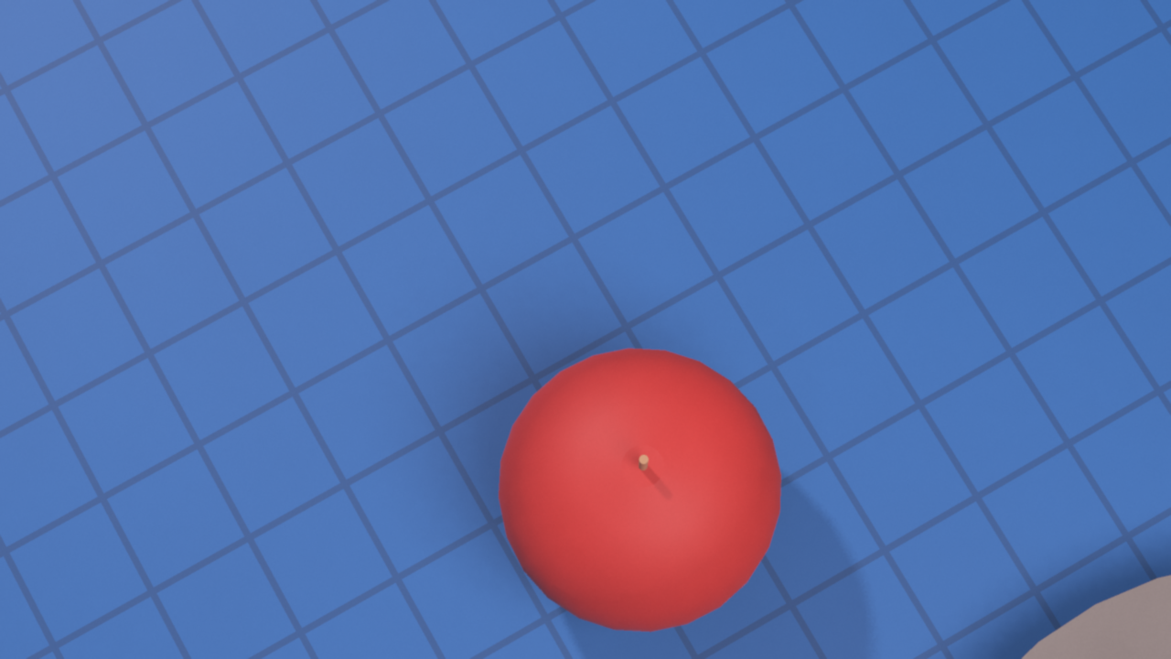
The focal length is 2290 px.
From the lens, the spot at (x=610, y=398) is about 640 millimeters away.
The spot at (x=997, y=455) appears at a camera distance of 708 millimeters.
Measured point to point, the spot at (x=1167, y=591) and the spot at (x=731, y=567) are 135 millimeters apart.
